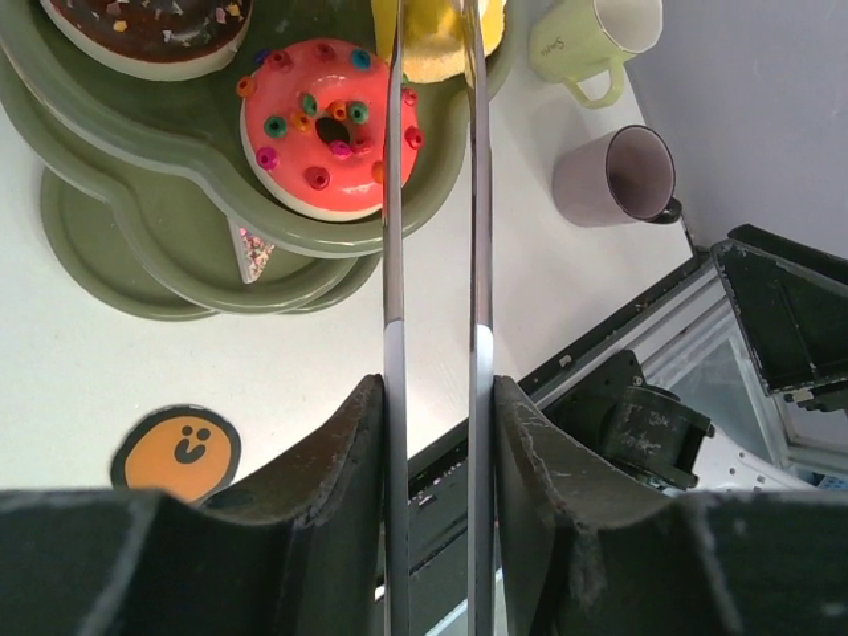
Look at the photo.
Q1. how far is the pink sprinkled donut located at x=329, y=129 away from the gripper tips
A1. 4.6 inches

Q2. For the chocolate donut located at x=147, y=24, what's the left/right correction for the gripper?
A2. 3.8 inches left

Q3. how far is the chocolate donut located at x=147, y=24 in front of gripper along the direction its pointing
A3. 4.5 inches

